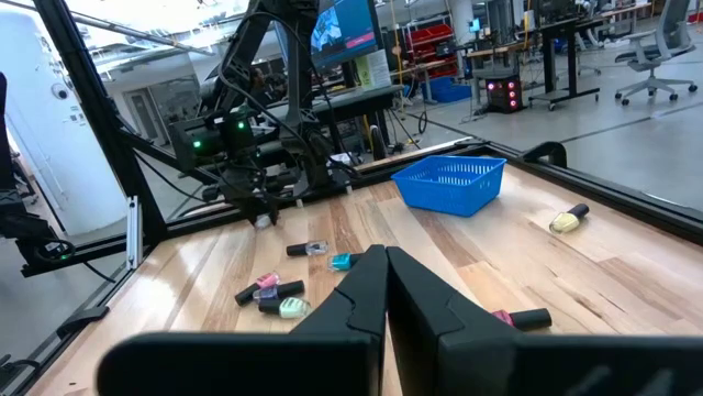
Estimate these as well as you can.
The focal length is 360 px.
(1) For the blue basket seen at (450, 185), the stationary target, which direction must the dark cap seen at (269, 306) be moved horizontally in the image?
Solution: right
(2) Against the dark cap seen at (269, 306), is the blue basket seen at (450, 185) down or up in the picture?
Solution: up
